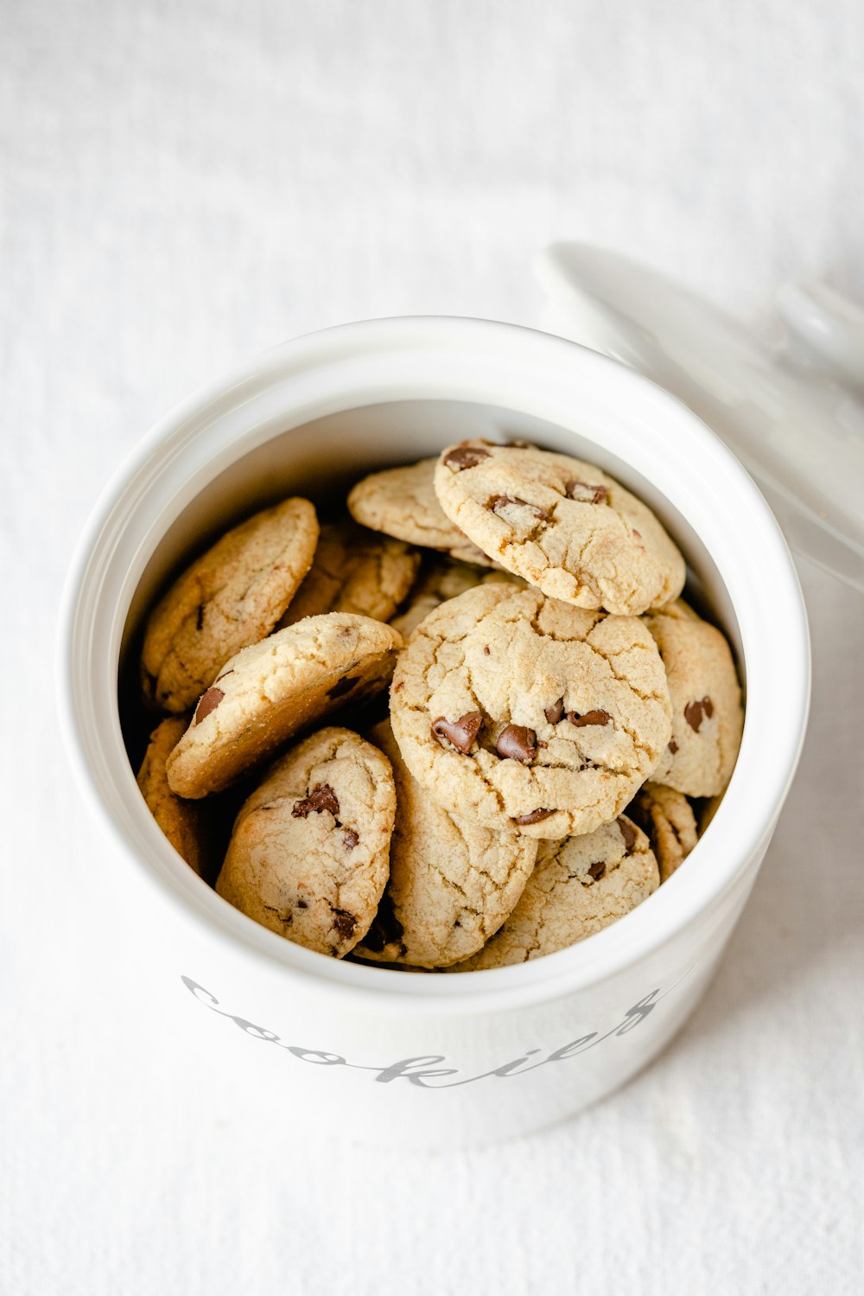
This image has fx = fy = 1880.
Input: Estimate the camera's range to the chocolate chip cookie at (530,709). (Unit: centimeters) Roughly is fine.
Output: 39 cm
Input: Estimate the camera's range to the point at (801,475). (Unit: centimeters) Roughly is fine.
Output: 44 cm
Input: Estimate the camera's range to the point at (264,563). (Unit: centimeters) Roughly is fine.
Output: 41 cm
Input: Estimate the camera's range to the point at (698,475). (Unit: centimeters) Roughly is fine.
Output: 40 cm
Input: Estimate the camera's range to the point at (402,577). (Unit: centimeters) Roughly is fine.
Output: 43 cm
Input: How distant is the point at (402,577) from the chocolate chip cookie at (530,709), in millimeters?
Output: 56 mm
